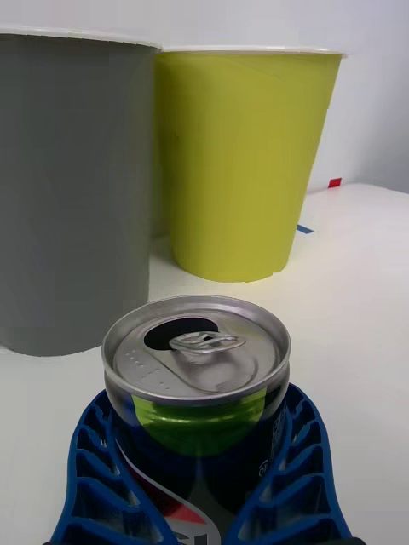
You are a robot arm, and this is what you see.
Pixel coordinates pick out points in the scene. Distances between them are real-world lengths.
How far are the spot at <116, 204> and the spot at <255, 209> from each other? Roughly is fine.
The distance is about 6 inches.
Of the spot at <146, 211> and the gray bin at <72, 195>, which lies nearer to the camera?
Should be the gray bin at <72, 195>.
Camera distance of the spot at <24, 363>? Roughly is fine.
Its depth is about 11 inches.
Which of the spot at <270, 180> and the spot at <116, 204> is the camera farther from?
The spot at <270, 180> is deeper.
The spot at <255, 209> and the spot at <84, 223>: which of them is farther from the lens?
Farther: the spot at <255, 209>
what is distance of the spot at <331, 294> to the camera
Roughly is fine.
Around 15 inches.
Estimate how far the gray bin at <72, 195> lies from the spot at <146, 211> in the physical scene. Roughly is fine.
The distance is about 3 inches.
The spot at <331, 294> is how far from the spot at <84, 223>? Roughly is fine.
Roughly 11 inches.
